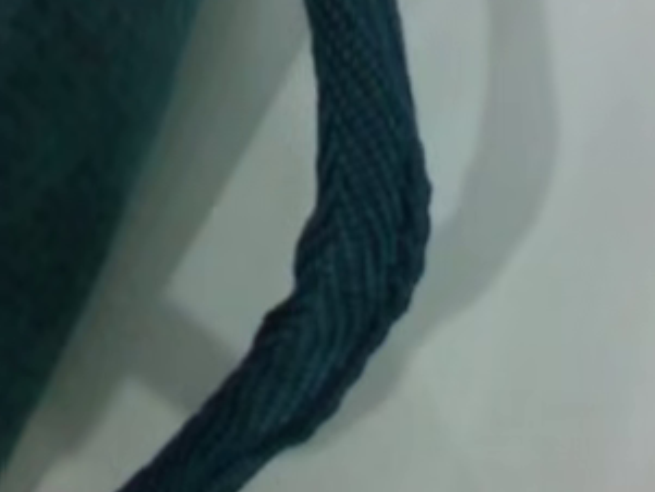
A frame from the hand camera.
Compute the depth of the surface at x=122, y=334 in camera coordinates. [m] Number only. 0.248
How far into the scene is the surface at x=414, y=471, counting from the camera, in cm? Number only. 22.4
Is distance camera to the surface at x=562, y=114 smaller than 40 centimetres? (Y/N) Y.
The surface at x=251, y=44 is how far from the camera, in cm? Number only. 25.3
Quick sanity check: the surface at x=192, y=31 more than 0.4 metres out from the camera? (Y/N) N.
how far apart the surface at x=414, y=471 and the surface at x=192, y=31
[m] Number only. 0.096
